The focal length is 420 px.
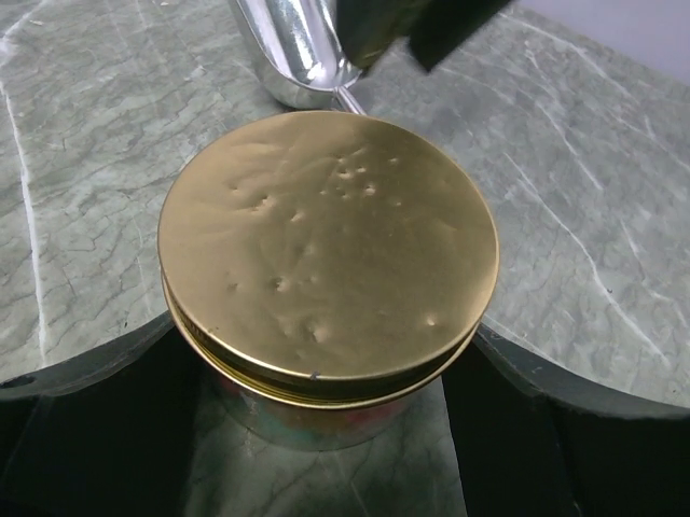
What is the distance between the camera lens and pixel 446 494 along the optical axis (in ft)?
0.436

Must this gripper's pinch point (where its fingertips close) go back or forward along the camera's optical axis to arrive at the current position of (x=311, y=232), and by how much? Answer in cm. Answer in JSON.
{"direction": "back", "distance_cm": 5.1}

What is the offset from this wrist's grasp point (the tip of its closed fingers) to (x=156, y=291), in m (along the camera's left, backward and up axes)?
(0.065, -0.009, 0.006)

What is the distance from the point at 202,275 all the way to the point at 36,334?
9.5cm

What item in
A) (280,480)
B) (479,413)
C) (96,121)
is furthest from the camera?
(96,121)

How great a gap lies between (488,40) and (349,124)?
0.877 feet

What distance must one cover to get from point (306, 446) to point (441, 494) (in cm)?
4.6

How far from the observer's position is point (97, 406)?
7.9cm

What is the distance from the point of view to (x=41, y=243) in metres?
0.163

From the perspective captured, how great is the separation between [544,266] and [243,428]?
5.87 inches

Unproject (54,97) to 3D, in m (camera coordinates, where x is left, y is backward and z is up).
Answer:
(0.147, -0.213, 0.084)

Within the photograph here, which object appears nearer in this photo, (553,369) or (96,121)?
(553,369)

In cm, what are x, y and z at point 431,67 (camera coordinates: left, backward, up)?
(-2.6, -12.6, 5.8)

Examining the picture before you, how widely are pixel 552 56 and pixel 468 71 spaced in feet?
0.292

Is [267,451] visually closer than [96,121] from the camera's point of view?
Yes

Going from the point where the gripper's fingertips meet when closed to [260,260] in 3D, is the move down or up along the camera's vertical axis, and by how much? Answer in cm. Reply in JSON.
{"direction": "up", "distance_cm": 1.8}

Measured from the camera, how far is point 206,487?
0.124 m

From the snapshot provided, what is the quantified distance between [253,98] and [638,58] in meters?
0.336

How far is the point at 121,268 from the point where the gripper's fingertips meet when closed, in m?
0.082

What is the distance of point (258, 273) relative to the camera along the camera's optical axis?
91 millimetres

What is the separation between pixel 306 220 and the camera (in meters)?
0.100

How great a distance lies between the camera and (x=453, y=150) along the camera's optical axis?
0.778ft

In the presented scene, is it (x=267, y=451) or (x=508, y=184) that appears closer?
(x=267, y=451)

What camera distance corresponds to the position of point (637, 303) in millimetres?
192

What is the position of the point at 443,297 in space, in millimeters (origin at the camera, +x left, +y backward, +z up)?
(-22, -91, -8)

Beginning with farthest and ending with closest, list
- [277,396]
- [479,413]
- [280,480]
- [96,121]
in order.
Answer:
[96,121] > [280,480] > [479,413] > [277,396]

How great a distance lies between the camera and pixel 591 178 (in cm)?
24.2
